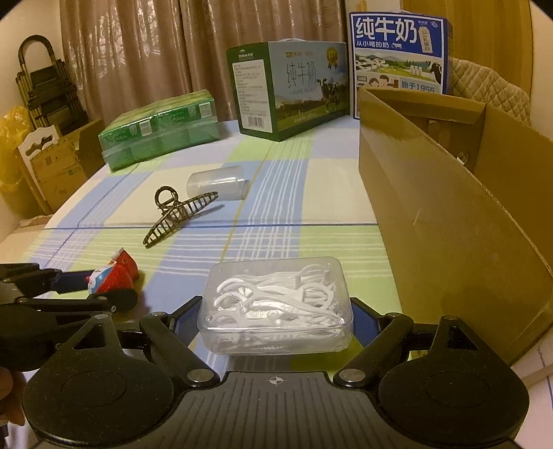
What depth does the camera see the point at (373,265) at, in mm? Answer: The camera is 221 mm from the point at (373,265).
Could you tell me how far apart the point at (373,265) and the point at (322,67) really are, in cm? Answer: I get 45.9 cm.
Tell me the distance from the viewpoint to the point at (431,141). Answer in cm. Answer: Around 11.1 cm.
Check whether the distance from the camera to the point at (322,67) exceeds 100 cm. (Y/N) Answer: N
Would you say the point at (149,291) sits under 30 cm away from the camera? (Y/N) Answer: Y
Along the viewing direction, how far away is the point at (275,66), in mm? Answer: Somewhere near 379 mm.
